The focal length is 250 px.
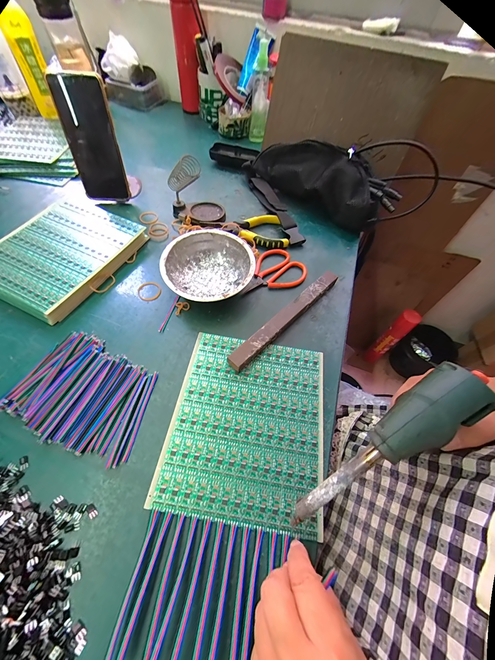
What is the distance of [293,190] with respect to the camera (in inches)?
19.24

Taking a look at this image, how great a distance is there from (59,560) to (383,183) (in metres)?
0.620

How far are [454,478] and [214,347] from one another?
0.260 m

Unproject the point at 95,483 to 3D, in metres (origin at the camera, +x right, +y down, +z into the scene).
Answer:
(-0.145, 0.146, 0.241)

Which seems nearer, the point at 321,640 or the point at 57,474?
the point at 321,640

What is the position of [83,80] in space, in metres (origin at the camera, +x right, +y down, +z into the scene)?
(-0.234, -0.356, 0.361)

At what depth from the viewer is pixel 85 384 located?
0.286 metres

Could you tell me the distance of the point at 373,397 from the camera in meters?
0.456

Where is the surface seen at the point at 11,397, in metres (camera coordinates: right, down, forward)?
(-0.248, 0.071, 0.266)

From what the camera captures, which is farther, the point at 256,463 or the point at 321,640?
the point at 256,463

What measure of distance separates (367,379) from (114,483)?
1.085 metres

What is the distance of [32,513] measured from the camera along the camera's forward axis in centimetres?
22.3

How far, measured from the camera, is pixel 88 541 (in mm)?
218

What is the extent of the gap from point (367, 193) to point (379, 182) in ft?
0.074

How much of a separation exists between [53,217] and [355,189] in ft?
1.650

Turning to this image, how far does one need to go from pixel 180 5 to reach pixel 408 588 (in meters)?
0.982

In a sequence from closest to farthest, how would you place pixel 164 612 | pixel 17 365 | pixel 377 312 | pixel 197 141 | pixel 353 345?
pixel 164 612 < pixel 17 365 < pixel 197 141 < pixel 377 312 < pixel 353 345

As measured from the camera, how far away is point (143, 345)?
0.322m

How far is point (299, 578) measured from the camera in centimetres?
18.0

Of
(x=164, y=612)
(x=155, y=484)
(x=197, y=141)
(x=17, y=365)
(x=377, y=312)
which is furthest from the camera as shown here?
(x=377, y=312)

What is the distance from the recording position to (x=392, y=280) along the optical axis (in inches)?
36.98

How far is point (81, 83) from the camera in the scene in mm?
363

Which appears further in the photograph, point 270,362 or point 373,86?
point 373,86
